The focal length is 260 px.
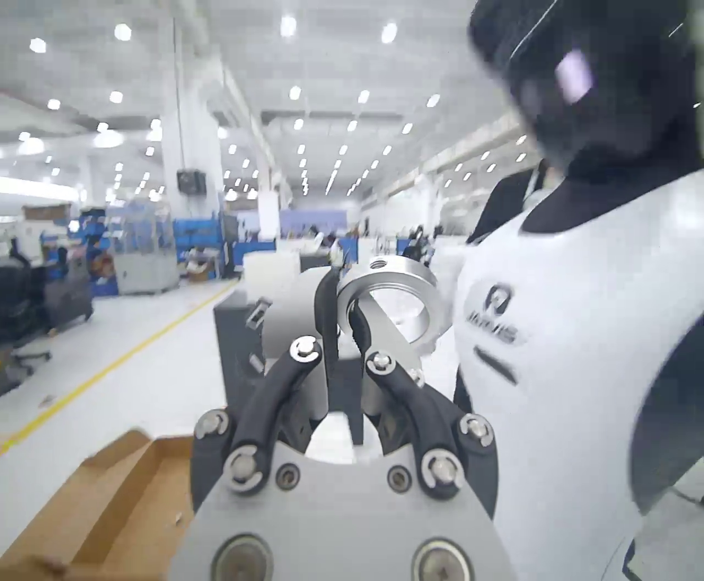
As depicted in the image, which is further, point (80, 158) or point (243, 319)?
point (80, 158)

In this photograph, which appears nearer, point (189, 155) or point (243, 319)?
point (243, 319)

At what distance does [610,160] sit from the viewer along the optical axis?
0.23 m

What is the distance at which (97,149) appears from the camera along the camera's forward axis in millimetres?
6070

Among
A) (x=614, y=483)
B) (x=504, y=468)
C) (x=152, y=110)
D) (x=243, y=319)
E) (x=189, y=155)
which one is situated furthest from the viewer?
(x=152, y=110)

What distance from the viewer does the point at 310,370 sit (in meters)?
0.09

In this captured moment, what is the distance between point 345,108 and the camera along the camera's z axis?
20.701 feet

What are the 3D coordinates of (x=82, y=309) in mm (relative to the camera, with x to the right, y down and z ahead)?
(-3901, 228, 3709)

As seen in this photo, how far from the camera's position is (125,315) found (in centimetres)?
415.5

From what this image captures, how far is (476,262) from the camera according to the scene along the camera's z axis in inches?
13.20

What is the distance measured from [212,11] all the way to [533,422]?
20.276ft

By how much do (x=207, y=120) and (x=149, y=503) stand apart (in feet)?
21.72

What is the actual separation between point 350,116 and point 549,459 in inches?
321.52

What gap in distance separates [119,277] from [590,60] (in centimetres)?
707.4

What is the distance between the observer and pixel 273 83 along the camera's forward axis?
17.893 ft

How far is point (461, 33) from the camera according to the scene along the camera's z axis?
13.667ft

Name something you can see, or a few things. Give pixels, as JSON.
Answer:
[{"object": "large metal ring", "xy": [392, 300]}]

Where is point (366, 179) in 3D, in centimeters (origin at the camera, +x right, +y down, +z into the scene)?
(70.7, -347.1, 792.3)
